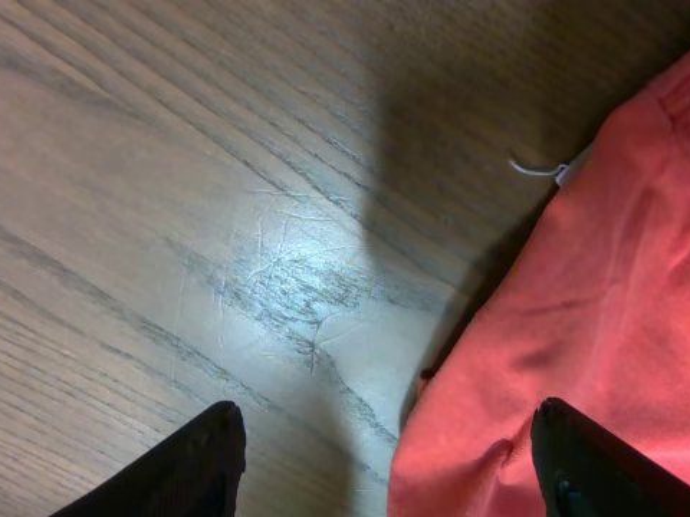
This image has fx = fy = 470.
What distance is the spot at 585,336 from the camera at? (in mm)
150 mm.
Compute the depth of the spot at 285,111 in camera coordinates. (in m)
0.151 m.
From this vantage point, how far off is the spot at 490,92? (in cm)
13.9 cm.
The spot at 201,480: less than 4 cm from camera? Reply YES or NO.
NO.
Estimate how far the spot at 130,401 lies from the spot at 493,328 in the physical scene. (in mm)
144 mm.
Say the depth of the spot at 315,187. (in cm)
15.6 cm.
